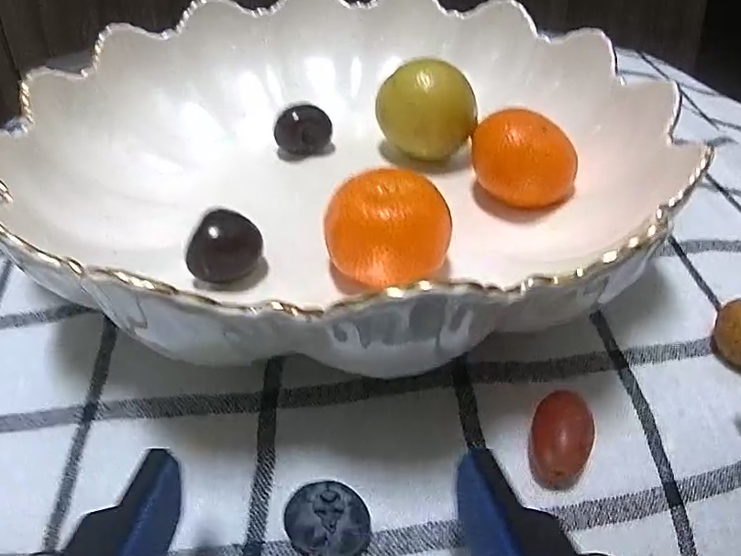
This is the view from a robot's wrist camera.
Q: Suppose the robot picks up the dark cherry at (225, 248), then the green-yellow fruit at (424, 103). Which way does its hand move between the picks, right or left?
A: right
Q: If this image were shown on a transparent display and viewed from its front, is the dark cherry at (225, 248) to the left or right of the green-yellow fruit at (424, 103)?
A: left
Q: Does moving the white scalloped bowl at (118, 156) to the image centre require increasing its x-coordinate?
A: yes
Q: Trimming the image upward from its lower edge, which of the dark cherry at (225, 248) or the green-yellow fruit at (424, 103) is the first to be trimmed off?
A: the dark cherry
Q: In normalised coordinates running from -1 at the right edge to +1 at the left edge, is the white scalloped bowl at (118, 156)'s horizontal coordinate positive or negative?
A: positive
